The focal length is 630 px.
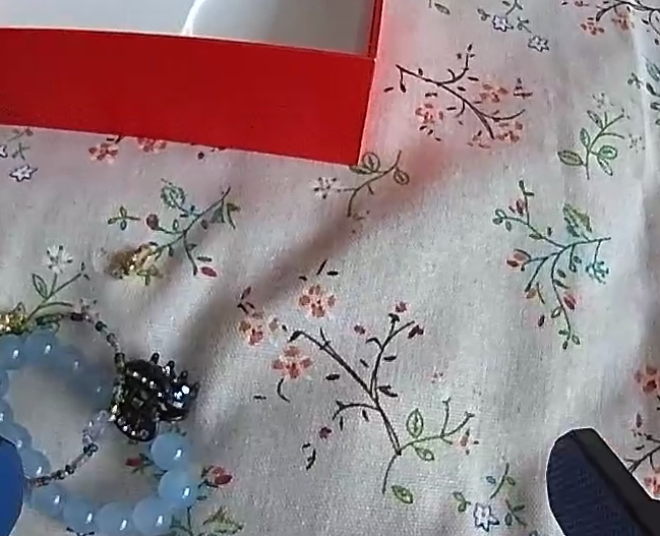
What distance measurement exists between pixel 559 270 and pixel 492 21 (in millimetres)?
118

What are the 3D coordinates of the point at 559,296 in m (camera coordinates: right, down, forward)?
(0.077, 0.010, 0.200)

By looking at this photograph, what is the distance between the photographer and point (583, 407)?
18.8cm

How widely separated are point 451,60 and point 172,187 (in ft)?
0.403

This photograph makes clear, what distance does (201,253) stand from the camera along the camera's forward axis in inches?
7.90

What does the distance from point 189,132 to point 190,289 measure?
58 millimetres

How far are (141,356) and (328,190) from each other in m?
0.084

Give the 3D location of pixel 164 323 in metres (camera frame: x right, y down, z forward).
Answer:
(-0.052, 0.018, 0.193)

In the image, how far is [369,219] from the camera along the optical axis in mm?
206

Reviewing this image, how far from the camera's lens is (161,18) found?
0.202m

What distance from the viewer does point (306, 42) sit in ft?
0.655

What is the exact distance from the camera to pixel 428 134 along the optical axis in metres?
0.229

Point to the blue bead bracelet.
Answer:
[93,438]

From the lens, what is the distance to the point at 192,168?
0.218 metres

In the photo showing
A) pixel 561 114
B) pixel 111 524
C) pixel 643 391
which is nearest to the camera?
pixel 111 524

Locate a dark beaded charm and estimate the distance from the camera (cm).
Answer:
[151,400], 17.8 cm

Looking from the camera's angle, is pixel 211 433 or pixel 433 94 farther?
pixel 433 94

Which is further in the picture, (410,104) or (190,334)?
(410,104)

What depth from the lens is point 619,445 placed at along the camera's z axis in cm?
18.3
